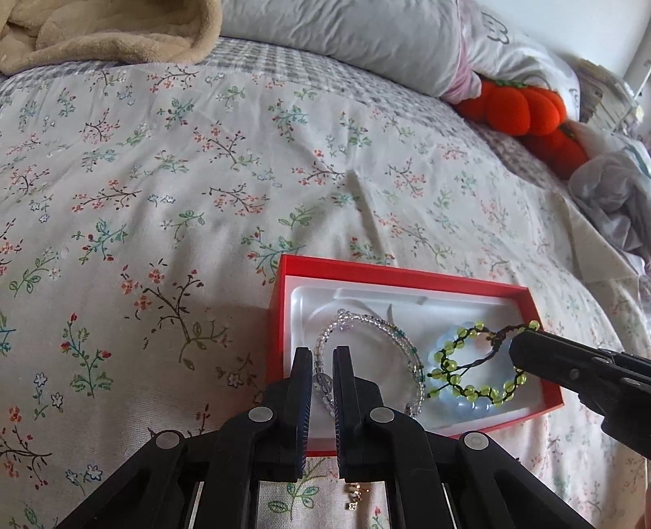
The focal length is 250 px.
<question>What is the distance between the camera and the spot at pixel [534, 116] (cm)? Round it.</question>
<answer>55 cm</answer>
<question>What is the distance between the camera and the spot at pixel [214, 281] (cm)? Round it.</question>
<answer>18 cm</answer>
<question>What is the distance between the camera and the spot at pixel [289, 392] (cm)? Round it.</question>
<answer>9 cm</answer>
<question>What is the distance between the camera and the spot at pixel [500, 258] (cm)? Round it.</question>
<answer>30 cm</answer>
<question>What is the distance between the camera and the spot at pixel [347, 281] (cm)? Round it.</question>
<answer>16 cm</answer>
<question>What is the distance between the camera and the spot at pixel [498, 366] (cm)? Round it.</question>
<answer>16 cm</answer>
